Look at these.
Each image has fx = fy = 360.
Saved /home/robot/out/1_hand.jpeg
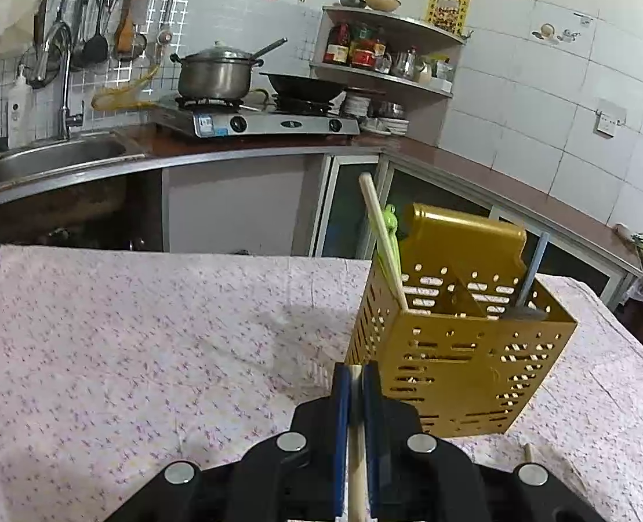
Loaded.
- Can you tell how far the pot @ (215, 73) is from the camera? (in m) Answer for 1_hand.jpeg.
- 0.97 m
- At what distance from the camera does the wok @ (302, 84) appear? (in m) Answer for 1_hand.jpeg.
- 1.23 m
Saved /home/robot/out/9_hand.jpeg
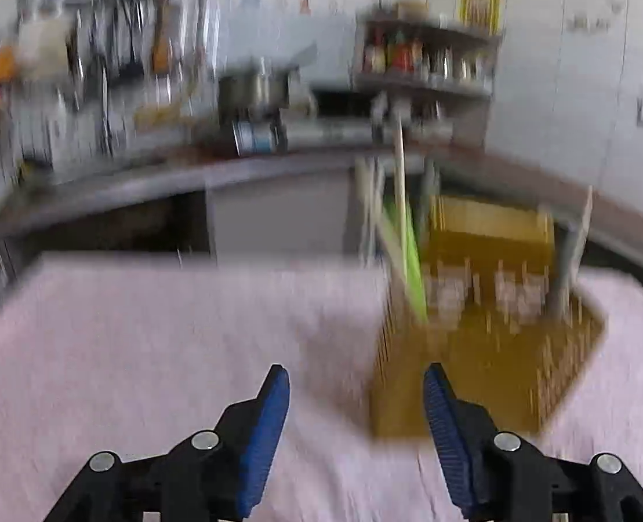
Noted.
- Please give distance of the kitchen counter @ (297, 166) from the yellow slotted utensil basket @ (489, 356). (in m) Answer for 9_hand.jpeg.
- 0.91 m
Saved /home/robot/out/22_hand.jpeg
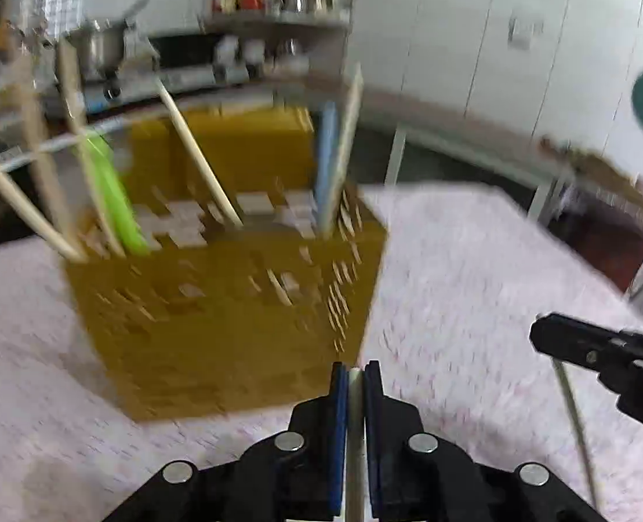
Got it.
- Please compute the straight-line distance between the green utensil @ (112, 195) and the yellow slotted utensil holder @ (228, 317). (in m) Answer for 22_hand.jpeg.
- 0.09 m
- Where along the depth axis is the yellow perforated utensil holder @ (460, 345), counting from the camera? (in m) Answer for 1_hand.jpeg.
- 0.21 m
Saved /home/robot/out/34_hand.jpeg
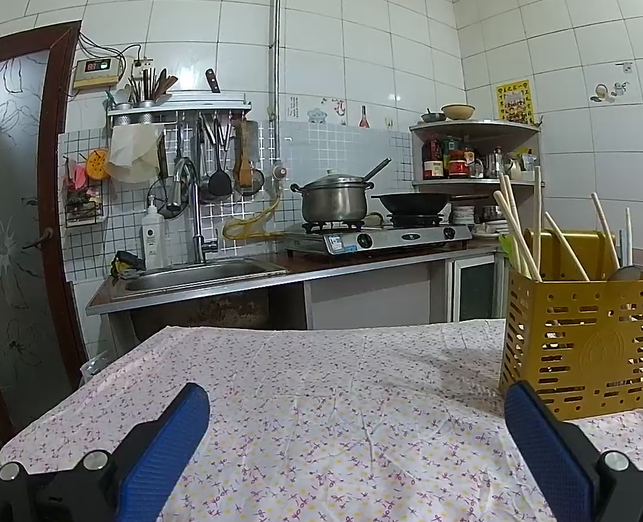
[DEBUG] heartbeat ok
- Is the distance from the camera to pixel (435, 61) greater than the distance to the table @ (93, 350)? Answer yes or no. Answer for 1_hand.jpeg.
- Yes
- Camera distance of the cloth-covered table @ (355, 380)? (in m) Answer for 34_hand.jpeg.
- 0.36 m
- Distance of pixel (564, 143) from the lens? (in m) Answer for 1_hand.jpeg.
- 1.33 m
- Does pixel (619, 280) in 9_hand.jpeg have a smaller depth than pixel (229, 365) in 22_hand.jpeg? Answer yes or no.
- No
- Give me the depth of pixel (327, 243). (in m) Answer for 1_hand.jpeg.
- 1.48 m
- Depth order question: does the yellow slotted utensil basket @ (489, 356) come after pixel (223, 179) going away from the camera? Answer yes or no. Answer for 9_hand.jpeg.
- No
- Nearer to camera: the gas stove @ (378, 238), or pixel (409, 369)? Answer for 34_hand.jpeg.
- Pixel (409, 369)
